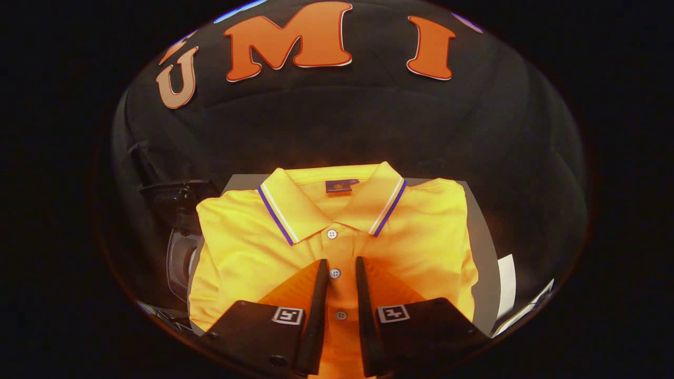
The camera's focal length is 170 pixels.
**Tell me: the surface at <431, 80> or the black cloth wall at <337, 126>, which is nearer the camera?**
the surface at <431, 80>

